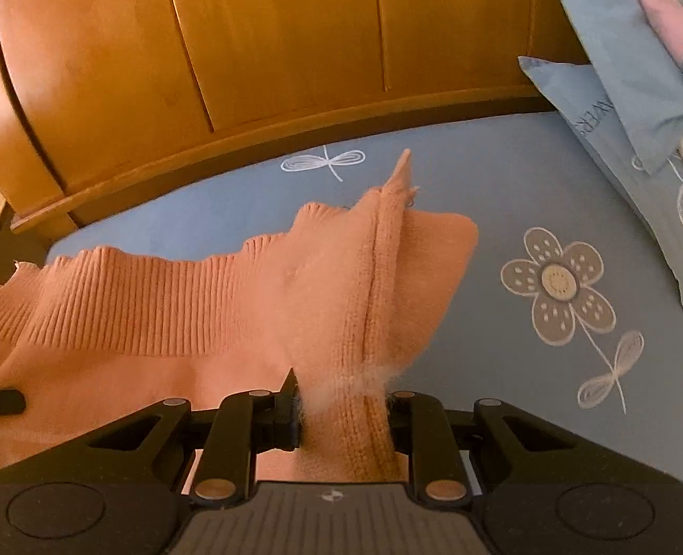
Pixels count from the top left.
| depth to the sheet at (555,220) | 449 mm |
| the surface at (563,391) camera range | 336 mm |
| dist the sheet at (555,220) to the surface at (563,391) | 225 mm |
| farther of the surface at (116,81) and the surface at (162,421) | the surface at (116,81) |
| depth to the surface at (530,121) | 557 mm |
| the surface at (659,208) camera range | 386 mm |
